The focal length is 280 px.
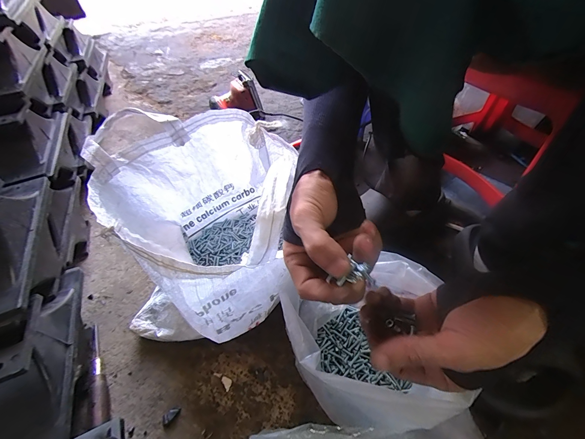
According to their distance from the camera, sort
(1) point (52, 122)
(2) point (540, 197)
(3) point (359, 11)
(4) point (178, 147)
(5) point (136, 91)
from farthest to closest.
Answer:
1. (5) point (136, 91)
2. (1) point (52, 122)
3. (4) point (178, 147)
4. (2) point (540, 197)
5. (3) point (359, 11)

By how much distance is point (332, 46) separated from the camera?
182 millimetres

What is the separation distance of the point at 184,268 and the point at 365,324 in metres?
0.168

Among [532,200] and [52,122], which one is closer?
[532,200]

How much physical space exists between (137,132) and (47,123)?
0.307 meters

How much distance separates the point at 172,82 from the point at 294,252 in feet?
3.804

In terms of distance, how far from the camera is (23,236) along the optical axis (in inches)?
13.45

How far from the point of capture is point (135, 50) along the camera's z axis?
1491 mm

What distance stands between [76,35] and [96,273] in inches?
35.44

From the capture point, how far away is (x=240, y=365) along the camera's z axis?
399 mm

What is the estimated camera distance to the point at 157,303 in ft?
1.408

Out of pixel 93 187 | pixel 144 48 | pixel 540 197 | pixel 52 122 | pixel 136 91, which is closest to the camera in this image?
pixel 540 197

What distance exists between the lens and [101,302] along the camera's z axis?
471 mm

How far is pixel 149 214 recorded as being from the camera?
1.500 feet

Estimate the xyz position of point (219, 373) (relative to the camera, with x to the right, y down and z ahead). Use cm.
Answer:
(-10.1, 21.3, 39.3)

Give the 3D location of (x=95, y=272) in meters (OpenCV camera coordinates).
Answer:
(-0.354, 0.096, 0.509)

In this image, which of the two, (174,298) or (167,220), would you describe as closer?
(174,298)

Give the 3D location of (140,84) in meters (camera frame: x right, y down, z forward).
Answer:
(-0.612, -0.544, 1.139)

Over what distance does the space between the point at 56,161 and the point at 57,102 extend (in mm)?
265

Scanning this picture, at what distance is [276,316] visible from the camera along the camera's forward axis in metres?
0.435

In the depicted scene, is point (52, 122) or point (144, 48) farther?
point (144, 48)

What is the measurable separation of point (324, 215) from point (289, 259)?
52 mm

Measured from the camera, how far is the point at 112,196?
378 mm
